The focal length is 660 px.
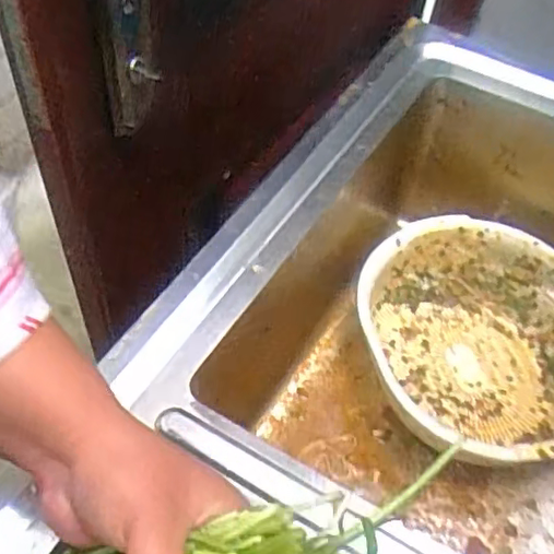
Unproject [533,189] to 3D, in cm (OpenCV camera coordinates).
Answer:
(31.2, -10.6, 80.9)

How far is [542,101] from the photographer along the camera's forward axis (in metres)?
0.737

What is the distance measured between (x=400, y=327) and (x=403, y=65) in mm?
315

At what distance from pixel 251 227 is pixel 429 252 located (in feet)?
1.104

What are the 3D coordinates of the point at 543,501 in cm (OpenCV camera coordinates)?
(29.4, 24.7, 71.1)

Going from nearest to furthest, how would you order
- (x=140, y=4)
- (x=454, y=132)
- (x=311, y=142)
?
(x=140, y=4)
(x=311, y=142)
(x=454, y=132)

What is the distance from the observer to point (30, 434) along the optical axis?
306 mm

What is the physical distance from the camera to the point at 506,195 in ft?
2.740

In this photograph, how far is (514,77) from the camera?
2.470 ft

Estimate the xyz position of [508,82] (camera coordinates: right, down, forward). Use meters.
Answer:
(0.260, -0.217, 0.752)

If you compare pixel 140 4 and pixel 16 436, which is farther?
pixel 140 4

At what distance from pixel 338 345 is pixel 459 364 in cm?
15.1

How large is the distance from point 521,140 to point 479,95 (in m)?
0.071

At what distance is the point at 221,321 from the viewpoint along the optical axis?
21.85 inches

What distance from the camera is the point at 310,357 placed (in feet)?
2.616

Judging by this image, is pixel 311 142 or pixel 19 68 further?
pixel 311 142

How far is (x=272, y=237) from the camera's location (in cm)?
60.5

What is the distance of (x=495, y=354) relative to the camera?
0.836m

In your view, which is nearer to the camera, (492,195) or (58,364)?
(58,364)

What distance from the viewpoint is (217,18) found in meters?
0.520

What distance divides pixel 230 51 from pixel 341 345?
409 millimetres

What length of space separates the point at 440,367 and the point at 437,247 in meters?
0.156

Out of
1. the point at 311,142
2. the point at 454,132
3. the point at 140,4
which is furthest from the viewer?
the point at 454,132
